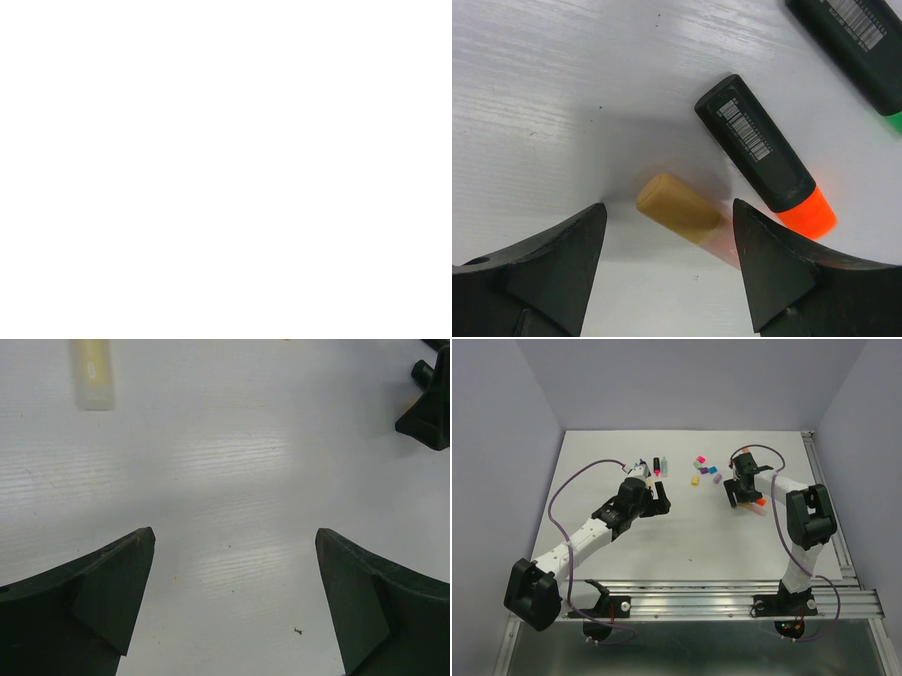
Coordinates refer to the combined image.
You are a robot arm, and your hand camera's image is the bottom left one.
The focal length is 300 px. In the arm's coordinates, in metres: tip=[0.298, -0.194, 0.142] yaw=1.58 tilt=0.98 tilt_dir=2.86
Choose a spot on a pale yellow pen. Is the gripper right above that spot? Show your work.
Pale yellow pen: at (92, 358)
Going straight down, the gripper lands at: (183, 523)
Error right in the image ~ -0.075 m
Error up in the image ~ 0.136 m
Image right, in the arm's axes = (cos(yaw), sin(yaw)) = (cos(1.58), sin(1.58)) = (-0.009, 1.000)
Image up, in the arm's axes = (-sin(yaw), cos(yaw)) = (-1.000, -0.009)
Move = error right * image right + error up * image up = -0.075 * (-0.009, 1.000) + 0.136 * (-1.000, -0.009) = (-0.135, -0.076) m
New position = tip + move = (0.298, -0.194) + (-0.135, -0.076) = (0.163, -0.270) m
Length of the move = sqrt((-0.135)**2 + (-0.076)**2) = 0.155 m
Lined up (within 0.02 m)? 0.155 >= 0.02, so no
